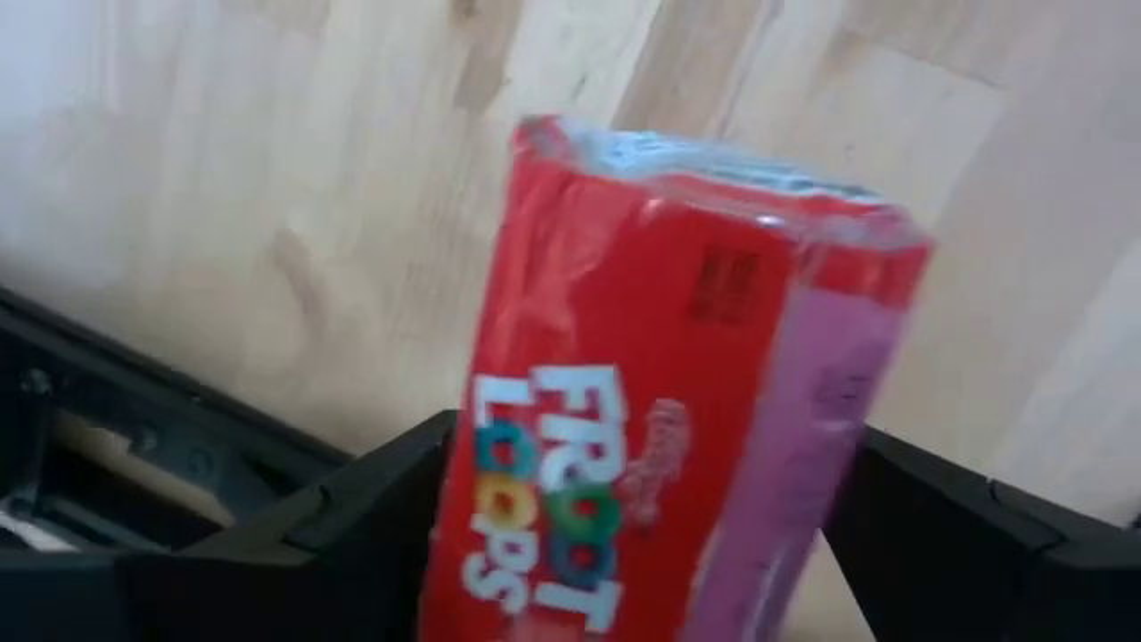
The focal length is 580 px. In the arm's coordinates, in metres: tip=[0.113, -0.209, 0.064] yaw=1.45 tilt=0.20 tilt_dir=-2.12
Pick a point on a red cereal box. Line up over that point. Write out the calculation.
Red cereal box: pixel (669, 386)
Spot straight below the gripper: (628, 427)
Offset right in the picture ≈ 0.007 m
Offset up in the picture ≈ 0.024 m
Picture right, in the arm's axes = (cos(yaw), sin(yaw)) = (cos(1.45), sin(1.45)) = (0.121, 0.993)
Picture up, in the arm's axes = (-sin(yaw), cos(yaw)) = (-0.993, 0.121)
Move = offset right × picture right + offset up × picture up = 0.007 × (0.121, 0.993) + 0.024 × (-0.993, 0.121) = (-0.023, 0.010) m
New position = tip + move = (0.113, -0.209) + (-0.023, 0.010) = (0.090, -0.199) m
Length of the move = √((-0.023)² + 0.010²) = 0.025 m
Lined up to begin with (within 0.02 m)? 0.025 ≥ 0.02, so no
